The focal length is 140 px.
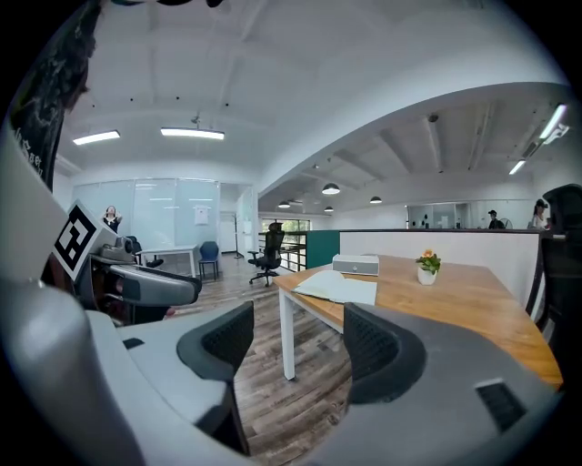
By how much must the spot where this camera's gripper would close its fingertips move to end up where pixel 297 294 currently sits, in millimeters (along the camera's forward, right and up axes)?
(402, 19, -174)

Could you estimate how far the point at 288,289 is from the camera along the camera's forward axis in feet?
1.842

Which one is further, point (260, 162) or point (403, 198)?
point (403, 198)

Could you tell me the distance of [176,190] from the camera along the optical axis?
2696 mm

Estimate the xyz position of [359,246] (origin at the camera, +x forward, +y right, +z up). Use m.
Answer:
(1.352, 0.676, -0.109)

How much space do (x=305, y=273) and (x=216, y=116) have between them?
352.0 centimetres

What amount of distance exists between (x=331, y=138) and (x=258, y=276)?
9.000ft

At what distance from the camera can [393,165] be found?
4.102 metres

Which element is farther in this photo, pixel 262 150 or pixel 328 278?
pixel 262 150

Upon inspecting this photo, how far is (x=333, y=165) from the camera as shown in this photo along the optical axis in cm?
445.9

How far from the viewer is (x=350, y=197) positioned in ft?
19.875

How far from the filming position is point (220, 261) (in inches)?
128.69

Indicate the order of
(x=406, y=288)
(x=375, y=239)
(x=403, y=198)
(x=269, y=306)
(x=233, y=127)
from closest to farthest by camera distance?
(x=406, y=288) → (x=375, y=239) → (x=269, y=306) → (x=233, y=127) → (x=403, y=198)

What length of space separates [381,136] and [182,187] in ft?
17.621

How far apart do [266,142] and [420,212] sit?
6.234m

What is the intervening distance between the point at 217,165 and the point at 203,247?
2.170 meters

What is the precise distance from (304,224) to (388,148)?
4238mm

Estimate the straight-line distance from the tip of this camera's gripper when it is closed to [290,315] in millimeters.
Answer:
678

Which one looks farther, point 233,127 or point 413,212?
point 413,212

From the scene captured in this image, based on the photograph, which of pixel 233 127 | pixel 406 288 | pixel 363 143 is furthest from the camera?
pixel 363 143

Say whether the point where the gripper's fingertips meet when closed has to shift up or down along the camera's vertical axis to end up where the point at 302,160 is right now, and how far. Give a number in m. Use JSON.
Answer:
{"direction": "up", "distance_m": 1.323}

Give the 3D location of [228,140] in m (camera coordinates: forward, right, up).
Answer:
(2.943, -1.702, 2.456)

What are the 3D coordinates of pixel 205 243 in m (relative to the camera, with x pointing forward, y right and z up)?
(2.942, -2.107, -0.185)

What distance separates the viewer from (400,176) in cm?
459.4

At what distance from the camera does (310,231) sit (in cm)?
203.9

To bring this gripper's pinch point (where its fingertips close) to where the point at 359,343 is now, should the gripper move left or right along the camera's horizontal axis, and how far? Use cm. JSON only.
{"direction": "right", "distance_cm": 4.5}

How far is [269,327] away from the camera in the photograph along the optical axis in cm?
132.1
